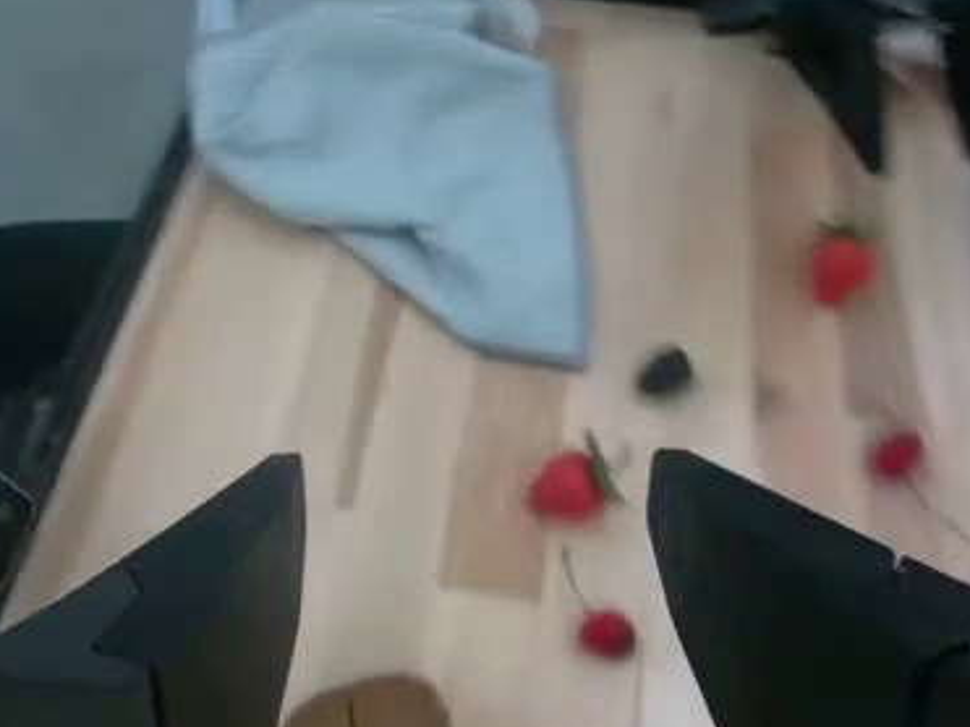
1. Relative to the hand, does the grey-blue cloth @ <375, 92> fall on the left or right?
left
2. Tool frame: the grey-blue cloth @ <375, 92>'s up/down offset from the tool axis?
1.6 cm up
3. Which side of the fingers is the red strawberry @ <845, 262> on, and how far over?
21.1 cm right
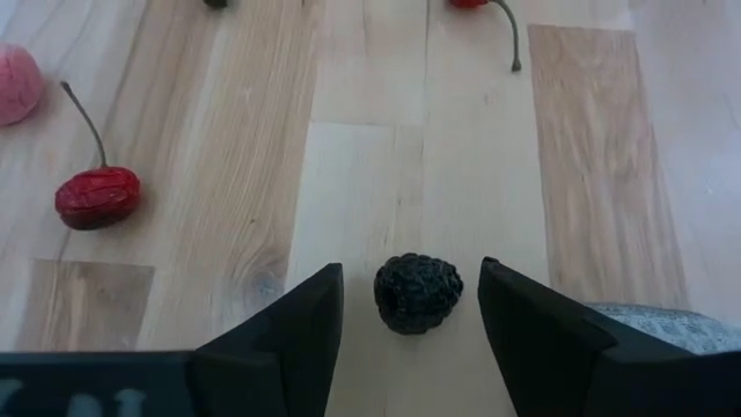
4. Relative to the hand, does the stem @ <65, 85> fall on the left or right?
left
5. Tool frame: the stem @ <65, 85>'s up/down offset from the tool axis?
5.3 cm up
